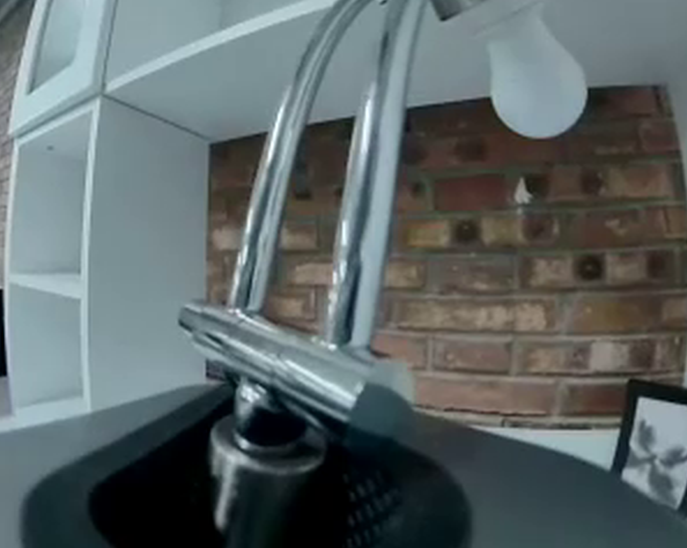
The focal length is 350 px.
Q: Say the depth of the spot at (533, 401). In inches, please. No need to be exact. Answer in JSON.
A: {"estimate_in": 19}
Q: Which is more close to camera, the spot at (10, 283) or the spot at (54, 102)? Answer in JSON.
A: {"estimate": "spot at (54, 102)"}
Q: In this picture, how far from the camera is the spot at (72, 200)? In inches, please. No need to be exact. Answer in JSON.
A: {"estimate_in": 20}
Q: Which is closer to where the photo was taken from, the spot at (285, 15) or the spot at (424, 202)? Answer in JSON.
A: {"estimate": "spot at (285, 15)"}
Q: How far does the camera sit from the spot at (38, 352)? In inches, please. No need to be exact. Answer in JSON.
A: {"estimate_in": 19}
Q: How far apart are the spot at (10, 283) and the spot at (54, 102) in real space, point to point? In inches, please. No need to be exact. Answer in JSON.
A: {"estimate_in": 12}
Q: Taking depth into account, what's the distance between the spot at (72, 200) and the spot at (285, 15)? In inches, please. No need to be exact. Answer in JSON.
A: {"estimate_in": 21}
